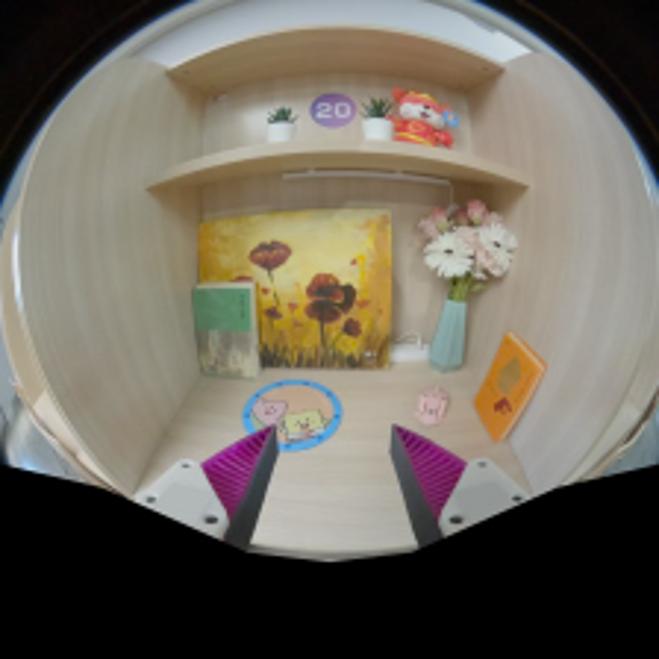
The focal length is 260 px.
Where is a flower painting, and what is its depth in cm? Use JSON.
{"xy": [322, 278], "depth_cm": 60.3}
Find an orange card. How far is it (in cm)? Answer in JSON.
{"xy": [516, 375], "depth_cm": 38.0}
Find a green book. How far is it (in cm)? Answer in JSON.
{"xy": [225, 313], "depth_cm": 59.8}
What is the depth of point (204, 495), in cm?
7.2
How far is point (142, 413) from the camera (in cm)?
38.6
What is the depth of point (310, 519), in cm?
31.4
